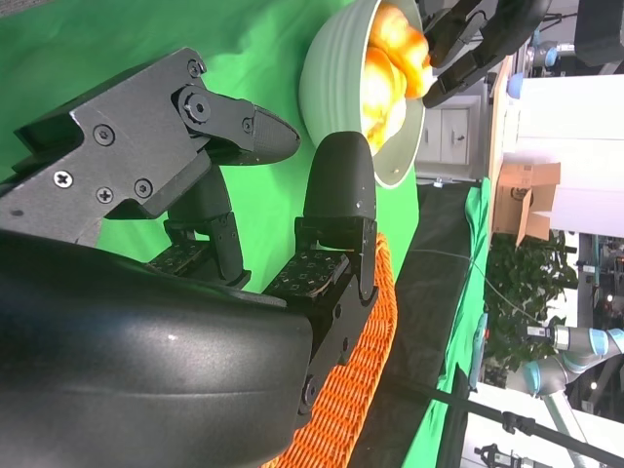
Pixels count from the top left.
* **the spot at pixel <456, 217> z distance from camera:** 48.9 inches.
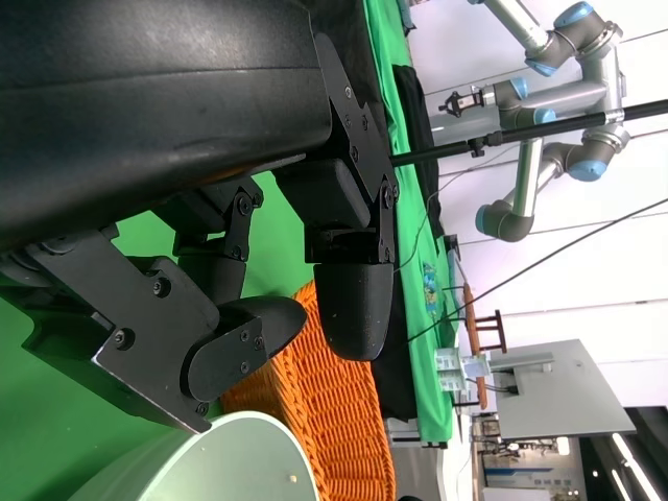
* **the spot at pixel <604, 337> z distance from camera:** 74.8 inches.
